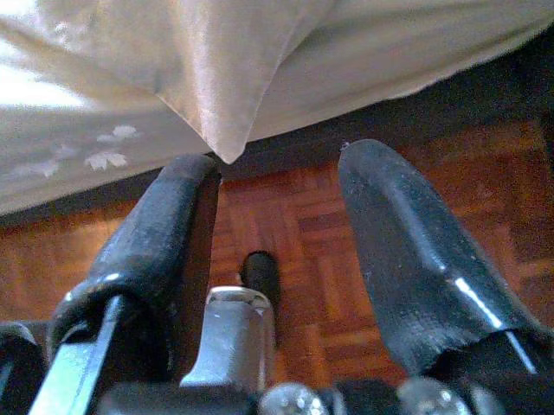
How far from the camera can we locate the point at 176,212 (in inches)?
2.55

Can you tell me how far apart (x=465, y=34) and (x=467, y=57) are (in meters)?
0.041

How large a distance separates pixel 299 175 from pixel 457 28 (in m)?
0.412

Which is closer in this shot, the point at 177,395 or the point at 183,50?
the point at 177,395

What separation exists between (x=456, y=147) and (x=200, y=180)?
0.685 m

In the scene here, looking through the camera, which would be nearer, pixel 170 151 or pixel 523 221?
pixel 170 151

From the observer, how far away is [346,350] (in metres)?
0.666

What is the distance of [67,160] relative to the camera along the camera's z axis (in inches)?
13.85

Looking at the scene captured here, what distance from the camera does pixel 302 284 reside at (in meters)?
0.668

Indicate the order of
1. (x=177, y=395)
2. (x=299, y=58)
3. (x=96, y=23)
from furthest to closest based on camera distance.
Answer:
(x=299, y=58) > (x=96, y=23) > (x=177, y=395)

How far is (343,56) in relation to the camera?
25.9 cm

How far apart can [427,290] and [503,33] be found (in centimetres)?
32.0

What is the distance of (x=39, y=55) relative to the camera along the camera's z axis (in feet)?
0.826

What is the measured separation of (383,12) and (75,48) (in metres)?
0.204

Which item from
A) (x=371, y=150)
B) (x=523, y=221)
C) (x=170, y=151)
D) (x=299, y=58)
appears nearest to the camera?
(x=371, y=150)

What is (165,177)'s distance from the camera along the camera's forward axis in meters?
0.074

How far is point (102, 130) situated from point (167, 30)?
13.8 cm

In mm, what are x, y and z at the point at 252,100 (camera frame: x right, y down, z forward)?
(-14, -70, 232)

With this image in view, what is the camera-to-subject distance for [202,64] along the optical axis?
0.678 ft

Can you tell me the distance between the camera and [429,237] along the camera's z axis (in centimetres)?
5.9

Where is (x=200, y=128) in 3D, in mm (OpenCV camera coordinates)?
(-56, -59, 266)

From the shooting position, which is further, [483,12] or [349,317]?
[349,317]

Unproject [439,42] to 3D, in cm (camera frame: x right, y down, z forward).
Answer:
(13.2, -13.0, 27.3)
